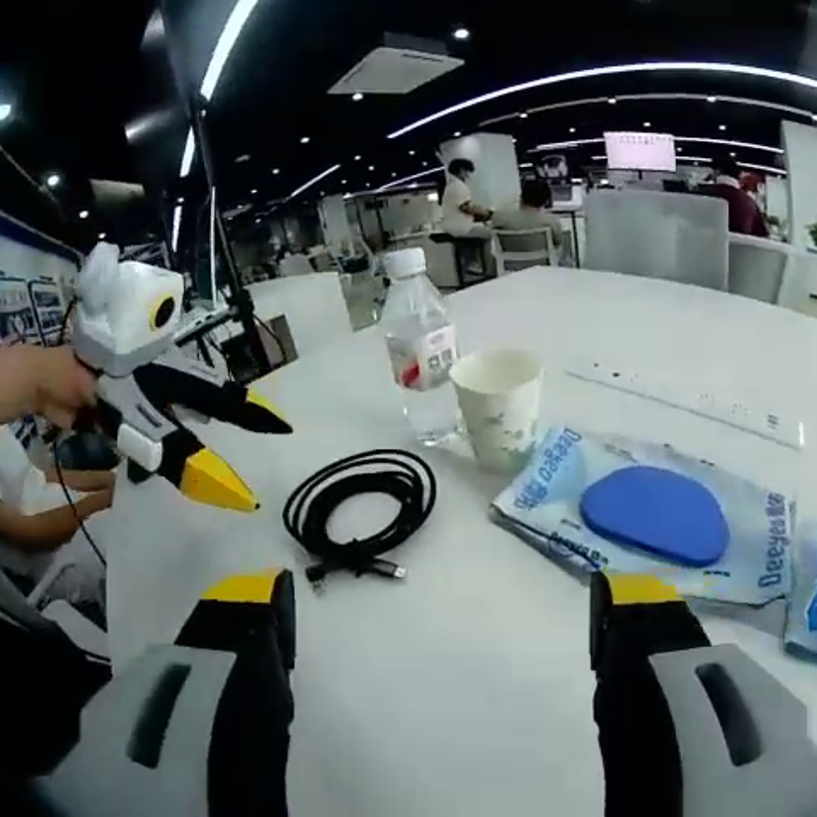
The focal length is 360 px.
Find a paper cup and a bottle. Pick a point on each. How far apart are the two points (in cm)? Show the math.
Paper cup: pixel (484, 373), depth ≈ 30.8 cm
Bottle: pixel (421, 332), depth ≈ 29.3 cm
Gap across the image ≈ 6.2 cm
Depth gap = 30.8 − 29.3 = 1.5 cm
Distance = √(gap across the image² + depth gap²) = √(6.2² + 1.5²) = 6.4 cm
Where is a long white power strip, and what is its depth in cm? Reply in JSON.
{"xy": [734, 409], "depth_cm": 29.6}
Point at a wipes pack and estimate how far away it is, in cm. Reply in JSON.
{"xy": [537, 506], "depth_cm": 24.7}
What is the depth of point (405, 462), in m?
0.343
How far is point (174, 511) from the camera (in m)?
0.326
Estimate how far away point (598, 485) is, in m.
0.244
